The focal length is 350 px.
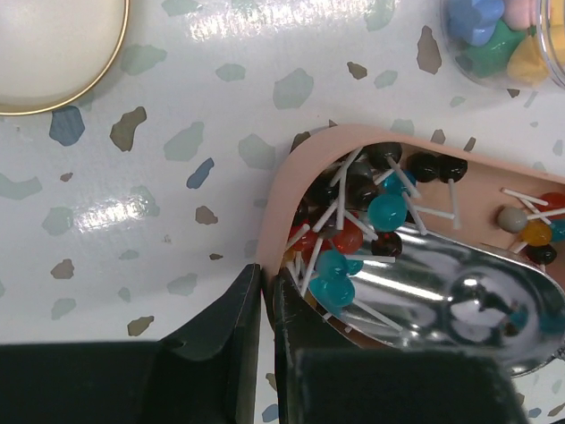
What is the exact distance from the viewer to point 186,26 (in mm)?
132

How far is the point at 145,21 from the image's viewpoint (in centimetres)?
12.8

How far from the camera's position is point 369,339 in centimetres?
16.6

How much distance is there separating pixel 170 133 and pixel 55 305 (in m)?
0.10

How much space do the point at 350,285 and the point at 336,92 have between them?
8.6cm

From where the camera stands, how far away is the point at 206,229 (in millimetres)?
163

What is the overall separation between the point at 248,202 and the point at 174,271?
4.9 cm

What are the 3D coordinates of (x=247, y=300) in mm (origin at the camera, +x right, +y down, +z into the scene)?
(-11, 26, 104)

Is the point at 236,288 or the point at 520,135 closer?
the point at 236,288

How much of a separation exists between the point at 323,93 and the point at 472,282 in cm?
10.9

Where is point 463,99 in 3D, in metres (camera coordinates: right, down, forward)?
(0.089, -0.055, 0.170)

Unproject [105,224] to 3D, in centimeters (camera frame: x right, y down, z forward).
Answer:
(-7.7, 0.5, 15.2)

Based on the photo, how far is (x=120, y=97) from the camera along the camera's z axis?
0.14 metres

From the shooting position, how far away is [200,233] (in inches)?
6.43

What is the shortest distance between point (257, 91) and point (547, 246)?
185 millimetres

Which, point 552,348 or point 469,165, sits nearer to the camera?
point 552,348

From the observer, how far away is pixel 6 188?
138 millimetres

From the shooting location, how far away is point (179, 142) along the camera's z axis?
147mm

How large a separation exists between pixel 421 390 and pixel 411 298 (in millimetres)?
144

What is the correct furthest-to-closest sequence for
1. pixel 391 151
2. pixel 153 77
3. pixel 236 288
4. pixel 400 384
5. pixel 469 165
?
pixel 469 165 > pixel 391 151 > pixel 153 77 > pixel 236 288 > pixel 400 384

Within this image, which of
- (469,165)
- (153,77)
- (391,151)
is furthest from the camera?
(469,165)

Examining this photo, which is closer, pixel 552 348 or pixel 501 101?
pixel 552 348

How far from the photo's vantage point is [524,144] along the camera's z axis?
0.19 meters
